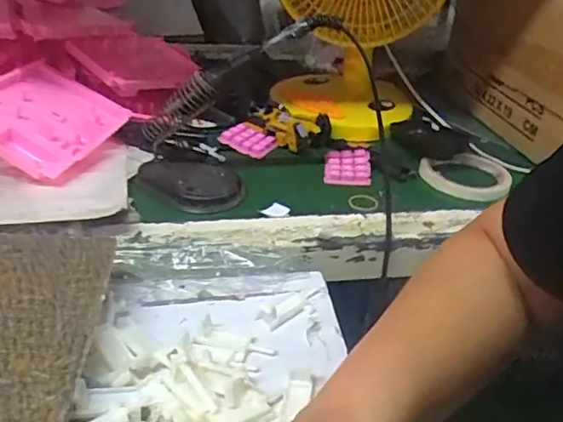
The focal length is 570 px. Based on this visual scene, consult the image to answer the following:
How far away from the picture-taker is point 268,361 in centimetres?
40.3

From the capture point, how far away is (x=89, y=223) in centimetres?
48.1

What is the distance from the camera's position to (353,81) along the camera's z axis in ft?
2.684

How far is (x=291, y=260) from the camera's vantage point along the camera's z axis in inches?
19.44

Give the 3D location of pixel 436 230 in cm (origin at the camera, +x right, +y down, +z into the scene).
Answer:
(14.6, 1.8, 53.7)

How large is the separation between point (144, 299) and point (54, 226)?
9.8 cm

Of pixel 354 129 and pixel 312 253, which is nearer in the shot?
pixel 312 253

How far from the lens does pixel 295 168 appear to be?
661 millimetres

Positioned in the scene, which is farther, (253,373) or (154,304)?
(154,304)

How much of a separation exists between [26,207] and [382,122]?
17.34 inches

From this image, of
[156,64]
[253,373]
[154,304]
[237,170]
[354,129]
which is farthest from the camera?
[156,64]

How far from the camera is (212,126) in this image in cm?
71.8

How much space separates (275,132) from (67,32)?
0.295 m

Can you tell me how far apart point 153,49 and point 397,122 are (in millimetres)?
376

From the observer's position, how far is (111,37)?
0.784 metres

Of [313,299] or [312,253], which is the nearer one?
[313,299]

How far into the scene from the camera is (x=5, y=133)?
580mm

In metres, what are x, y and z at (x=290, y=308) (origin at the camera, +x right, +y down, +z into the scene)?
(0.007, 0.077, 0.448)

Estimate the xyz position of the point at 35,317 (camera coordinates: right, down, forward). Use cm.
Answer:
(-15.9, 6.9, 36.8)

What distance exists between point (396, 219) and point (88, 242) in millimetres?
277

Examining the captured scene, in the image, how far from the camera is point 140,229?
1.653ft

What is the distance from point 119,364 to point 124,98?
0.412 m

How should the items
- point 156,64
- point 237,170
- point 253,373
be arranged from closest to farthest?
point 253,373 → point 237,170 → point 156,64
